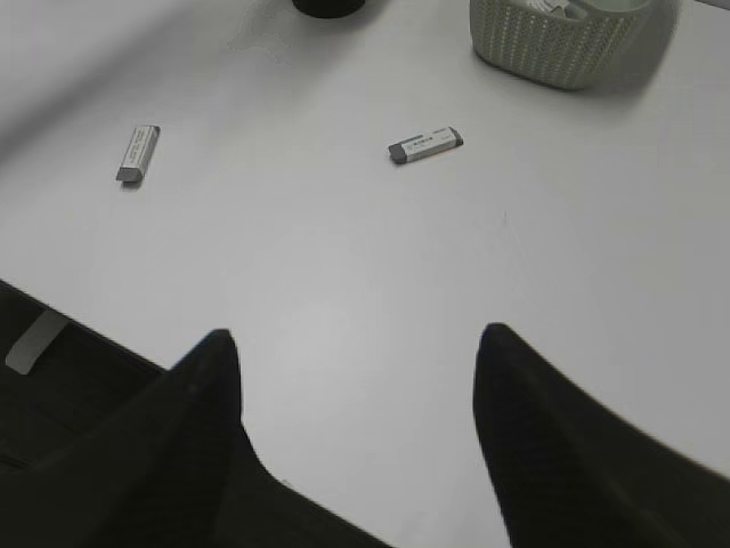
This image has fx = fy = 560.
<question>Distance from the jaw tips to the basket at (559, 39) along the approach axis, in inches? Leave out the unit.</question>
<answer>15</answer>
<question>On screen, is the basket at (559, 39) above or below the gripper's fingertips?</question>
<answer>above</answer>
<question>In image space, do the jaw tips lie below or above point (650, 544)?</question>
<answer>above</answer>
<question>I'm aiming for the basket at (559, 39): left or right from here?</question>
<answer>right</answer>
